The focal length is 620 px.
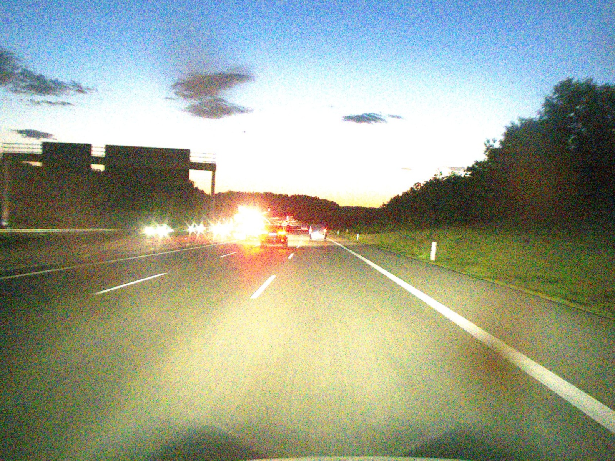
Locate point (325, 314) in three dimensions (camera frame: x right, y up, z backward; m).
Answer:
(0.32, -1.41, -10.96)

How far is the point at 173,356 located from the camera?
7352mm

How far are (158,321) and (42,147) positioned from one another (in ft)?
206

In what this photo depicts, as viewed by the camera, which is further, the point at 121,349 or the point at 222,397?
the point at 121,349

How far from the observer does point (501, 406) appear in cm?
542

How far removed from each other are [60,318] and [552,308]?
30.1 ft

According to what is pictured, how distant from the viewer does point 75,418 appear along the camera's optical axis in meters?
4.99

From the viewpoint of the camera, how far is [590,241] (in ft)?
76.1

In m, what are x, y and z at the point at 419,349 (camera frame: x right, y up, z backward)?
(1.42, -1.44, -7.84)

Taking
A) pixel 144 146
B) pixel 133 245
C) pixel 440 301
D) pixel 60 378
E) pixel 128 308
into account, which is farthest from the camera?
pixel 144 146

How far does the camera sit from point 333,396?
5.62 metres

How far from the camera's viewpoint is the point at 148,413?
16.7 ft

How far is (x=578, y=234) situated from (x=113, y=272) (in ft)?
58.4

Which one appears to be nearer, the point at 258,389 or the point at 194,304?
the point at 258,389

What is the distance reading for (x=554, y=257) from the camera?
25.0m

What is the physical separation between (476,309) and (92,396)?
815 cm

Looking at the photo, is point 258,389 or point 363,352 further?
point 363,352

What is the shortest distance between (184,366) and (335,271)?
15392mm

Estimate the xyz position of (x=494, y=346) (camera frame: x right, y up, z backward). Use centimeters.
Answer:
(246, -146, -810)

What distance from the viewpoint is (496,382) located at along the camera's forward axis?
20.3 feet

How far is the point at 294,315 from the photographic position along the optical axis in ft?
35.6

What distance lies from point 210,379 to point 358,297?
25.7 feet

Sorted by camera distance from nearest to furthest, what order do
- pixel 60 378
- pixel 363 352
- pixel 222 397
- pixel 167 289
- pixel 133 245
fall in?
pixel 222 397 → pixel 60 378 → pixel 363 352 → pixel 167 289 → pixel 133 245
